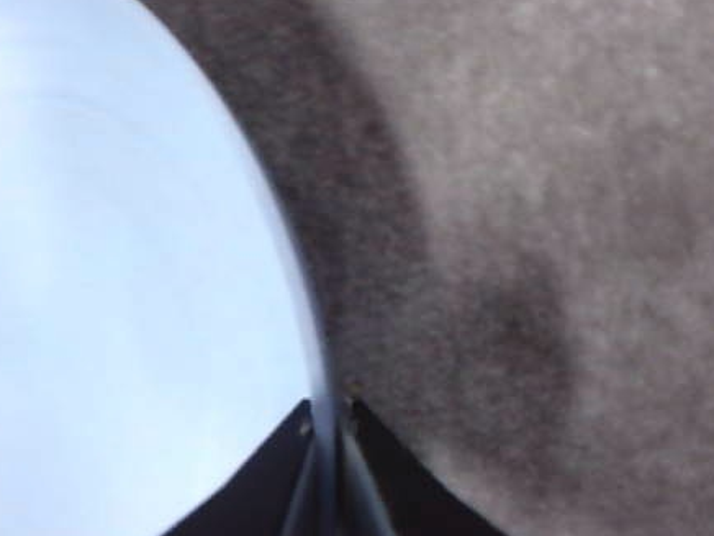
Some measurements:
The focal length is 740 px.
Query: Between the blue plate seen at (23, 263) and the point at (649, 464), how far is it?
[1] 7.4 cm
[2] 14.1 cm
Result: 2
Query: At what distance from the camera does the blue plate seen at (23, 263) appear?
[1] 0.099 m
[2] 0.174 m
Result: 2
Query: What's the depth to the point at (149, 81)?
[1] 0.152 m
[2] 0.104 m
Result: 1
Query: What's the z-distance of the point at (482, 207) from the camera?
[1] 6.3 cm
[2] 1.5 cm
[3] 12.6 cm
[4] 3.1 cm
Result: 3
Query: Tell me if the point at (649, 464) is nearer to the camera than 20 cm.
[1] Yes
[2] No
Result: 1
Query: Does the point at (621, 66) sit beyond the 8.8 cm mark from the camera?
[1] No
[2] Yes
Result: 2
